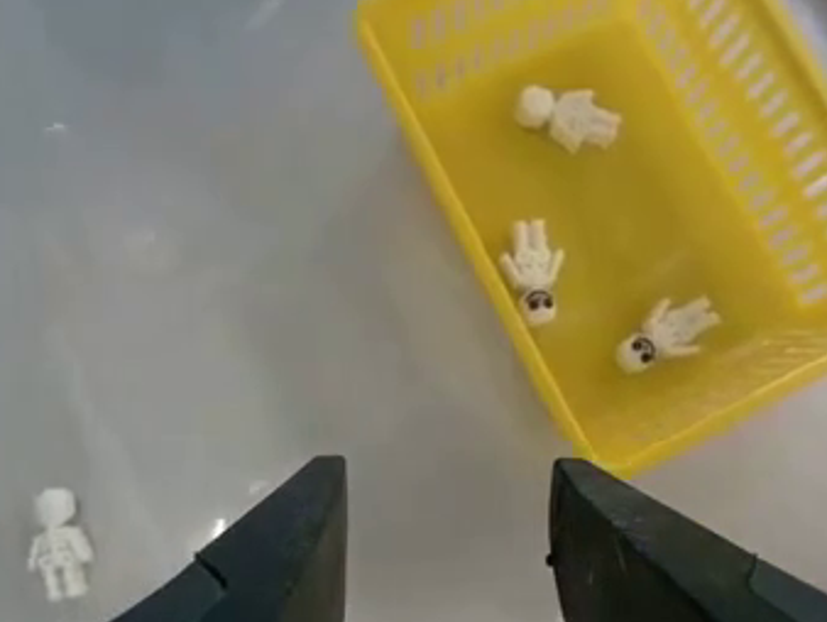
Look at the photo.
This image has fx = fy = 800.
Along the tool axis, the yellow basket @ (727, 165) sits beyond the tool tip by 176 millimetres.
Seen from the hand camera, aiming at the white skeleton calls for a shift down.
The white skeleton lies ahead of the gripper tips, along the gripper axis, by 118 millimetres.
